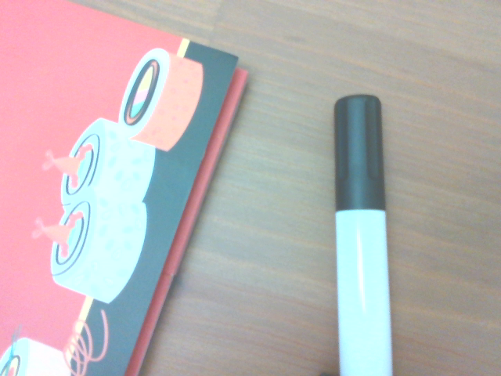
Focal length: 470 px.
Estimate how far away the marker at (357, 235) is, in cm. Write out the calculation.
Physical size: about 1.4 cm
Edge pixels: (336, 236), (386, 234)
Apparent size = sqrt((386 - 336)^2 + (236 - 234)^2) = 50 px
Distance from the camera = focal length * physical size / apparent size = 470 * 1.4 / 50 = 13.2 cm
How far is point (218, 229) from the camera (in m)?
0.151
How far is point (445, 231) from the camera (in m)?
0.152
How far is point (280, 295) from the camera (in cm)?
14.9
